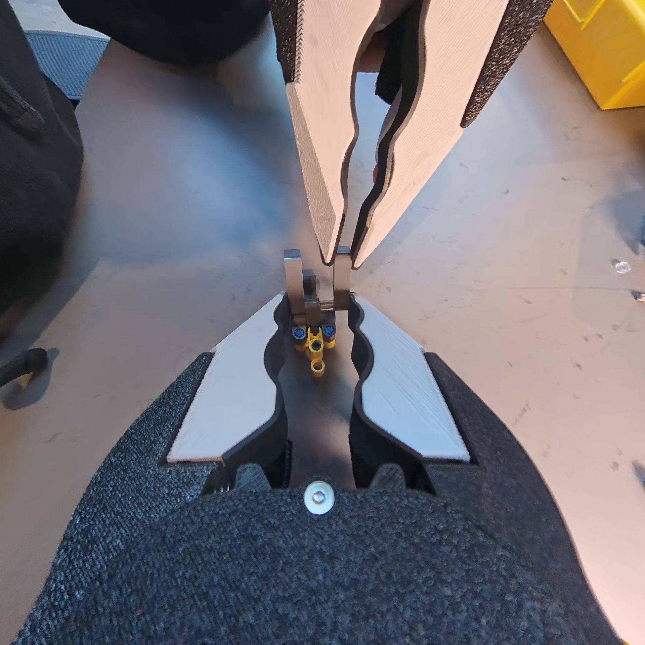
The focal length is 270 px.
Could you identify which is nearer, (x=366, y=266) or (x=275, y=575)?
(x=275, y=575)

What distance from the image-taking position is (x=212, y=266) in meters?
0.167

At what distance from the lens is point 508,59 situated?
87mm

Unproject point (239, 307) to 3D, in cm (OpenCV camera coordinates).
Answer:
(-4.9, -0.9, 16.1)

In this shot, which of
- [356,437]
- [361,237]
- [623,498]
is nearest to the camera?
[356,437]

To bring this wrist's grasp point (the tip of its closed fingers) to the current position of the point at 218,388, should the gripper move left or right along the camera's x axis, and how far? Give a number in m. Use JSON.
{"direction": "left", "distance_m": 0.031}

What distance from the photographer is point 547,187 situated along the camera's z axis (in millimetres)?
203

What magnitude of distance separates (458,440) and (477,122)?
25.9cm

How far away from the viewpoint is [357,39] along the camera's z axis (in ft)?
0.274

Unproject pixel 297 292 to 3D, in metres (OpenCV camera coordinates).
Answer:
(-0.012, -0.015, 0.132)

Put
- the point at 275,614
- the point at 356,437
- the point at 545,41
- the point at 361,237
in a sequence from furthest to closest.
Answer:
the point at 545,41
the point at 361,237
the point at 356,437
the point at 275,614

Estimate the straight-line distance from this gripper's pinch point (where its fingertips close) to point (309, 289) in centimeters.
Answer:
0.8

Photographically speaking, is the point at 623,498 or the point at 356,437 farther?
the point at 623,498

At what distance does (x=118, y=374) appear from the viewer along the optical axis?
145mm

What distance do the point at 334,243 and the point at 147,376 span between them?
0.398 ft

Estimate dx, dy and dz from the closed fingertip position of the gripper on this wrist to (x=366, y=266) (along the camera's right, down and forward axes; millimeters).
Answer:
(28, -22, 21)

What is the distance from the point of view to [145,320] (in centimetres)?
15.4

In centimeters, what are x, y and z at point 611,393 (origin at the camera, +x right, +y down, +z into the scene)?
(17.2, 4.2, 16.1)

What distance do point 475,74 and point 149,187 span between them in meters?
0.189

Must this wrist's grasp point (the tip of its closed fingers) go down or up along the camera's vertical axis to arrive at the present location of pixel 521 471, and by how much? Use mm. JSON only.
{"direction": "down", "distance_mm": 47}

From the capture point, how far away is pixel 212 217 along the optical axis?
0.580 feet

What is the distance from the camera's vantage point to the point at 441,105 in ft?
0.303

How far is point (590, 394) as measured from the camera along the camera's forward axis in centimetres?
16.0

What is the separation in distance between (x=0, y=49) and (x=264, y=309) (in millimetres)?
187

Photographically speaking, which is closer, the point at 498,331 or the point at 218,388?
the point at 218,388

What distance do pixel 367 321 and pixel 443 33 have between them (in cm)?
9.5

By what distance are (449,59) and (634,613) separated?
0.252 metres
